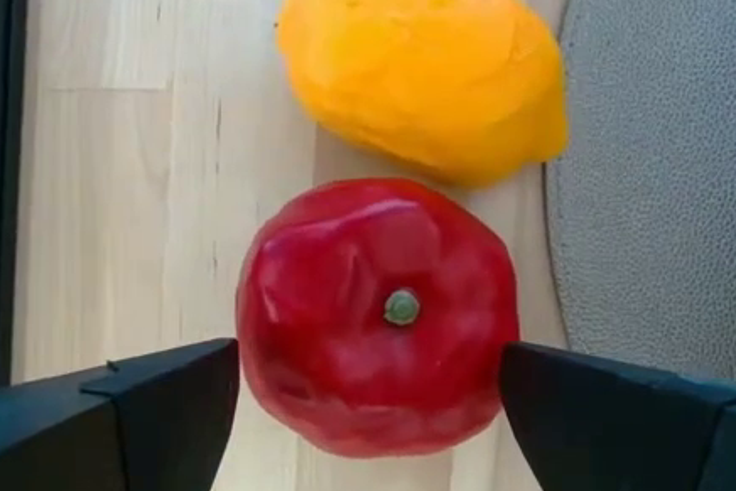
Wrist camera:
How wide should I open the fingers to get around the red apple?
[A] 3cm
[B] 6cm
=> B
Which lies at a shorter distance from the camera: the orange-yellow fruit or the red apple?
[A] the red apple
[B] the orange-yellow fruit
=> A
